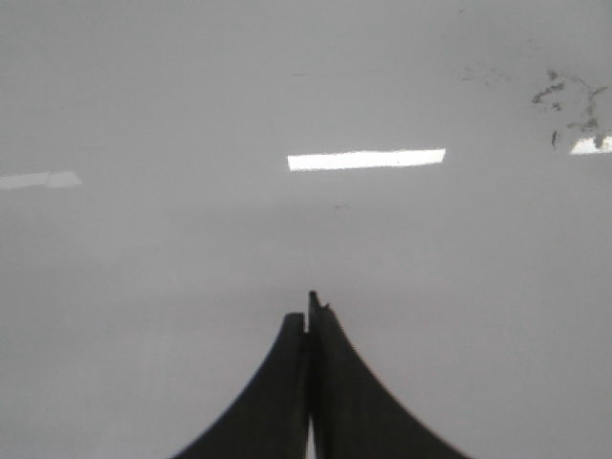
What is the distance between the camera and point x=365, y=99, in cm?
33.9 cm
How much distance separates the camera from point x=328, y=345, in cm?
9.4 cm
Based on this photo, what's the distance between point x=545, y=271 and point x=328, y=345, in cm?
29.3 cm
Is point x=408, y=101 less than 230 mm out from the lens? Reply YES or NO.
NO
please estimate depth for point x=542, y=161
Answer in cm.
33.3 cm
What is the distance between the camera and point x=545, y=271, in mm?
336 mm
